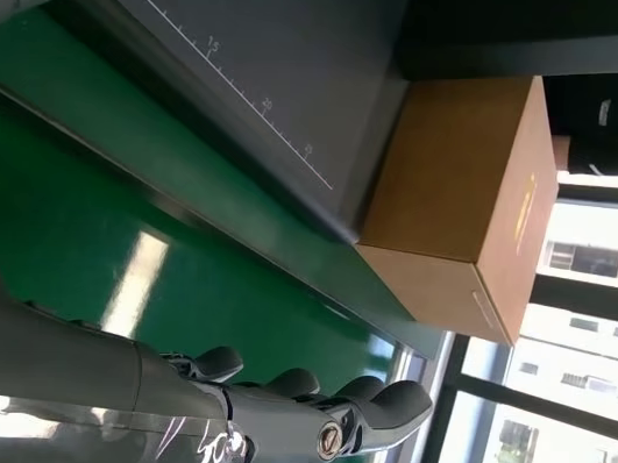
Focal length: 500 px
<question>Tell me which of pixel (368, 369) and pixel (527, 355) sits nearer to the lens. Format: JSON</question>
<answer>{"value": "pixel (368, 369)"}</answer>
<question>depth check: pixel (29, 243) vs pixel (562, 29), which is farther
Format: JSON</question>
<answer>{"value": "pixel (562, 29)"}</answer>
<question>Pixel (357, 150) vs pixel (442, 447), which is nearer the lens? Format: JSON</question>
<answer>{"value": "pixel (357, 150)"}</answer>
<question>Give me the direct distance from pixel (562, 29) to pixel (357, 150). I need it in centimetres. Format: JSON</question>
<answer>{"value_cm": 15.9}</answer>
